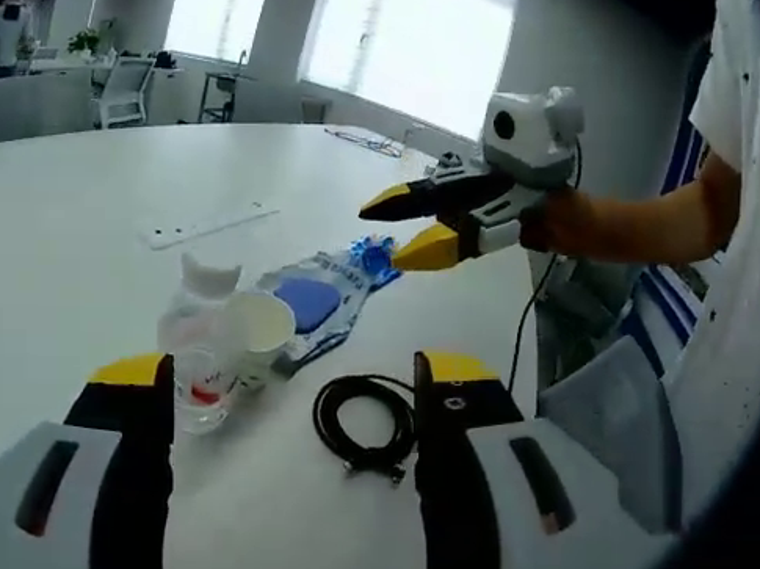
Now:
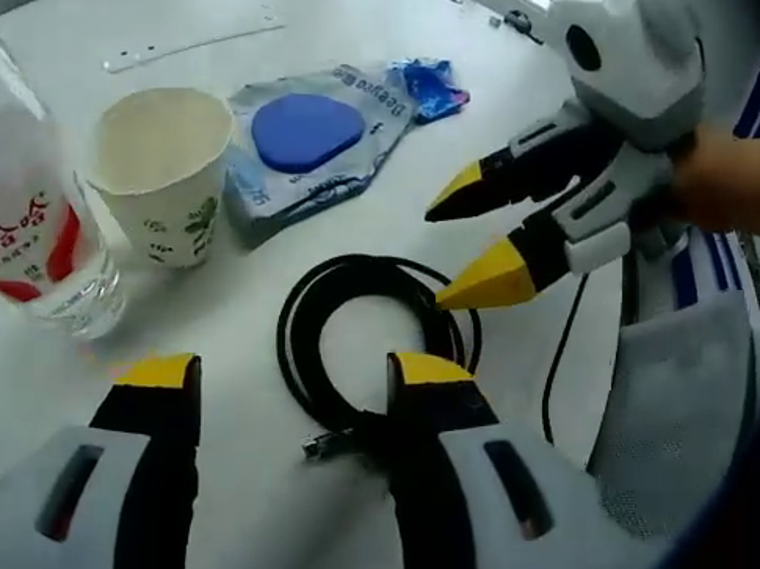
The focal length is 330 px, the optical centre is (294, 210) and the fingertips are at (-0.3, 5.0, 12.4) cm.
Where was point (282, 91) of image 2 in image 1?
[287, 277]
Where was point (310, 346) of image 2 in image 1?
[332, 417]
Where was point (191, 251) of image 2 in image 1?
[262, 380]
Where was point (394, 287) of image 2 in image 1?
[375, 392]
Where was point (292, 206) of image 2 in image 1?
[308, 353]
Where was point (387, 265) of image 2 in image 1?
[369, 379]
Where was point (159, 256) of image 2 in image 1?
[246, 383]
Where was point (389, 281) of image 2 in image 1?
[372, 389]
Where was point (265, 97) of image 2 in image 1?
[276, 282]
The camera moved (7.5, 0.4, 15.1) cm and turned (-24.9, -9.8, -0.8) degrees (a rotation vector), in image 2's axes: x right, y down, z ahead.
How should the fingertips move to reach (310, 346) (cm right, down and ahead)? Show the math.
In image 1: (332, 417)
Lens distortion: too large to triangulate
Estimated depth ≈ 15.6 cm
Right of the camera ≈ 0.8 cm
Down from the camera ≈ 6.8 cm
Offset = (right, down, depth) − fingertips = (0.8, 6.8, 15.6) − (-0.3, 5.0, 12.4) = (1.1, 1.8, 3.2) cm
Between the fingers? no
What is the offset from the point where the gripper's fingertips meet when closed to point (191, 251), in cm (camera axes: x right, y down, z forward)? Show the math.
In image 1: (262, 380)
Lens distortion: noticeable, but triangulation still works here
Corrected for the turn = (262, 380) rotated by (24.9, 9.8, 0.8) degrees = (319, 223)
Parallax in x = 319 − 191 = 128 px
Pixels from centre = 319 − 294 = 25 px
Depth = (focal length × move right − pixels from centre × move ahead) / parallax = (330 × 7.5 − 25 × 15.1) / 128 = (2475 − 377.5) / 128 = 2097.5 / 128 = 16.4 cm
Right of the camera ≈ -5.3 cm
Down from the camera ≈ 2.1 cm
Offset = (right, down, depth) − fingertips = (-5.3, 2.1, 16.4) − (-0.3, 5.0, 12.4) = (-5.0, -2.9, 4.0) cm
Between the fingers? no
